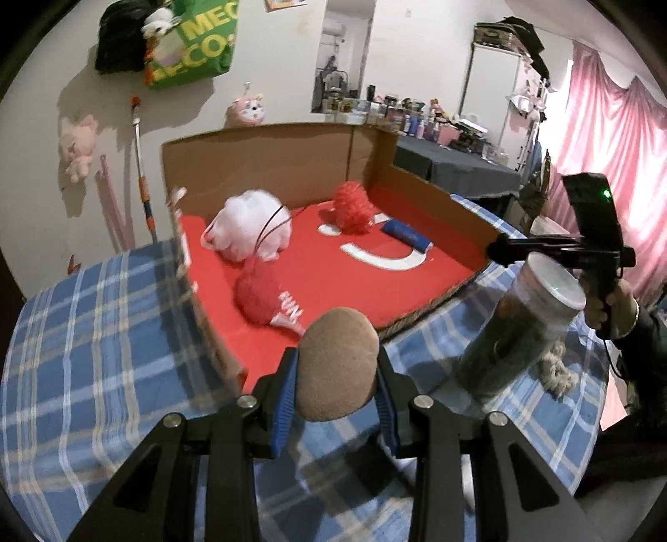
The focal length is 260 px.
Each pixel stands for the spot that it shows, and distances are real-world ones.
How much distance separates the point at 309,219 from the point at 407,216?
0.162 m

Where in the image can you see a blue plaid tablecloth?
(96, 334)

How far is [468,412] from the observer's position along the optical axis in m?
0.180

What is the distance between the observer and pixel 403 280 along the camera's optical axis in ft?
0.959

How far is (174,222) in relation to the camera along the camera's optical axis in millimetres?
218

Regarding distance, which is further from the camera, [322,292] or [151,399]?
[322,292]

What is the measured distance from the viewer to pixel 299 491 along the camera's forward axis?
126mm

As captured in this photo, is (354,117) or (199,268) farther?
(354,117)

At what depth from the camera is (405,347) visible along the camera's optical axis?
0.699 ft

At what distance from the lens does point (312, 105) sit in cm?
101.6

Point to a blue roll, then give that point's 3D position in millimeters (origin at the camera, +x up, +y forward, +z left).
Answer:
[407, 238], at (73, 350, -104)

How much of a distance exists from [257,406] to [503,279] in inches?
15.29

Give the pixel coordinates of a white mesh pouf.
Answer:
(250, 227)

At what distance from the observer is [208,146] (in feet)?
0.806

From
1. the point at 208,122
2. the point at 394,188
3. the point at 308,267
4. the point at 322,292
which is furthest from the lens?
the point at 208,122

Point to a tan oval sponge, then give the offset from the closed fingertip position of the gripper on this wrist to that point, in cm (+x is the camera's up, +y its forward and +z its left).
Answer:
(336, 367), offset (0.3, -2.9, -0.1)

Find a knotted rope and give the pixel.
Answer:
(557,369)

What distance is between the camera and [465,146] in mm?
1260

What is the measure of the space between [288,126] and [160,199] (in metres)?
0.956

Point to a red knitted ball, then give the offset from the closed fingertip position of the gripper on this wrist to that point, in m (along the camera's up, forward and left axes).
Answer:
(352,207), offset (0.146, 0.202, -0.025)

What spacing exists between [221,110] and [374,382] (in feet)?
3.855

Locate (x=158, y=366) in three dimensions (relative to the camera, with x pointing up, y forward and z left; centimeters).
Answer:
(-6.5, 17.3, 14.9)

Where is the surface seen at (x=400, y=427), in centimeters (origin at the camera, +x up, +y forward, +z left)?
(-4.3, 6.9, -2.0)
